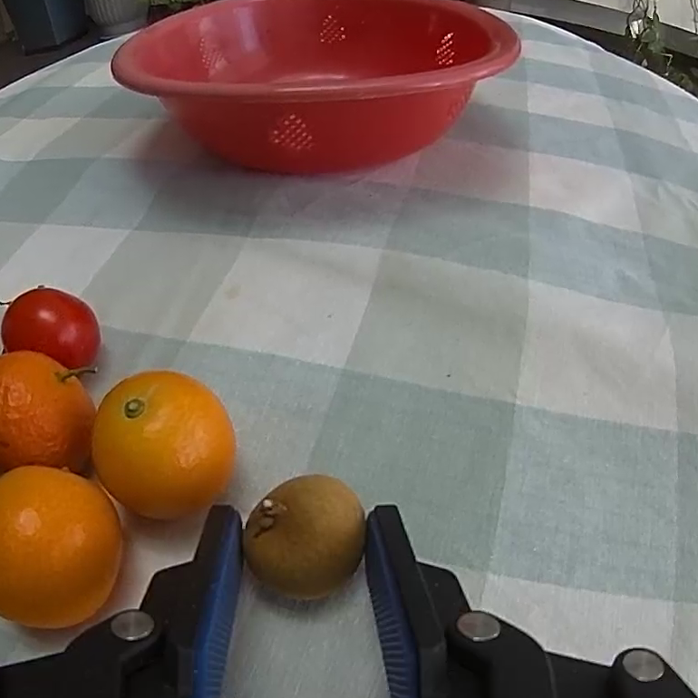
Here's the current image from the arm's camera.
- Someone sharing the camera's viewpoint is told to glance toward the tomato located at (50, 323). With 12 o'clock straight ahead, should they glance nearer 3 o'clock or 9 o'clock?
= 9 o'clock
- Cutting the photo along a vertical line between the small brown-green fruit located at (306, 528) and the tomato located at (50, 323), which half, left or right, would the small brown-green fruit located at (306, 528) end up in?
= right
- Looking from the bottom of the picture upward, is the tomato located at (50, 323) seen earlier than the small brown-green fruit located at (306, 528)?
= no
